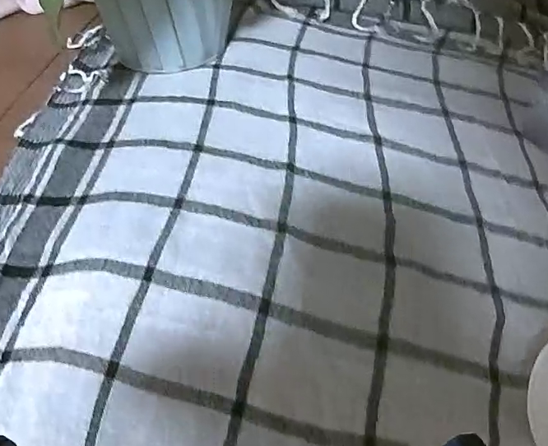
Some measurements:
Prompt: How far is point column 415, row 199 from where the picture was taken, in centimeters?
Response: 31.0 cm

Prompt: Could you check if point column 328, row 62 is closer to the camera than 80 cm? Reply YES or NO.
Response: YES

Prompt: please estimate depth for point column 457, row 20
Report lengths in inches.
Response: 17.4 in

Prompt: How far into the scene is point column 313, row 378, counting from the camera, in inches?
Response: 8.9 in

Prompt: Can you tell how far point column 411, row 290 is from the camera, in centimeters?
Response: 26.1 cm

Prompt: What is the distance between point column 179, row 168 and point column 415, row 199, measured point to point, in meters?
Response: 0.149 m

